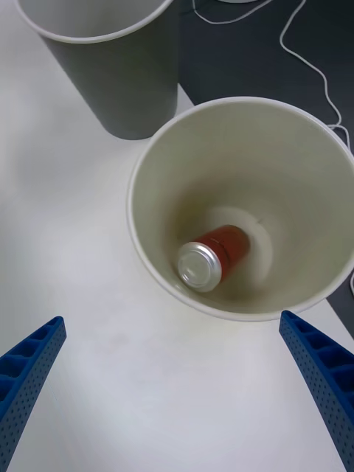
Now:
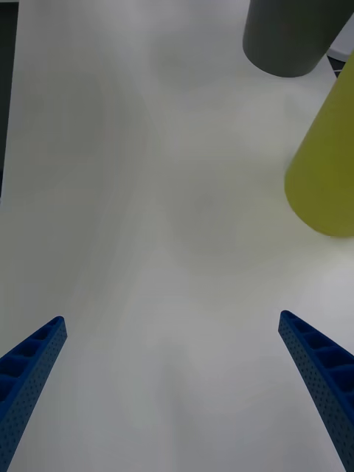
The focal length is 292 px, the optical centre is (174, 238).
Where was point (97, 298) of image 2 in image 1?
[48, 446]
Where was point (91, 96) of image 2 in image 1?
out of view
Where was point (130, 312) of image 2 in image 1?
[79, 447]
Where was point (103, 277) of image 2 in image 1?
[47, 425]
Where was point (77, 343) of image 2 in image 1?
out of view
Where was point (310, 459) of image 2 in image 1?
out of view
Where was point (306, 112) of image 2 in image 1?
hidden
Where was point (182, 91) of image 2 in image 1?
[57, 200]
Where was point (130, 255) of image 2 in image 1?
[62, 394]
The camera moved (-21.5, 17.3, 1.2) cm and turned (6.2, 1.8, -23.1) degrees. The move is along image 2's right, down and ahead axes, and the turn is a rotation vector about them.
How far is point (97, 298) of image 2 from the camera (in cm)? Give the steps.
In image 1: (48, 446)
Lens distortion: too large to triangulate
Depth ~ 37.2 cm
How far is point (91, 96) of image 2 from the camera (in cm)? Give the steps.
In image 1: out of view, so can't triangulate
Depth ~ 49.9 cm
